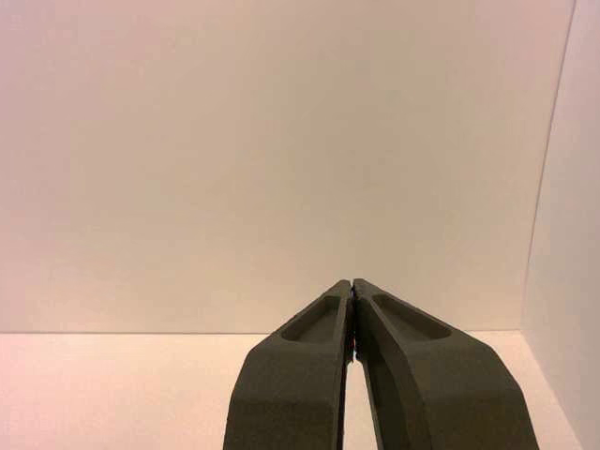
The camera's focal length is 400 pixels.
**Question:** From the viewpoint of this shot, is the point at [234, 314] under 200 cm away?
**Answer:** yes

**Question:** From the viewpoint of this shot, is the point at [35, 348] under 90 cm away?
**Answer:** yes

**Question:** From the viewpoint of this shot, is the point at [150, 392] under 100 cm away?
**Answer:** yes

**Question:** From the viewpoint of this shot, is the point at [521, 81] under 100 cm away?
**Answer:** yes

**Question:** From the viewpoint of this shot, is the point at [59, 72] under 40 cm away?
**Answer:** no

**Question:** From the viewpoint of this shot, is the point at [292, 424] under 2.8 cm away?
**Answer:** no

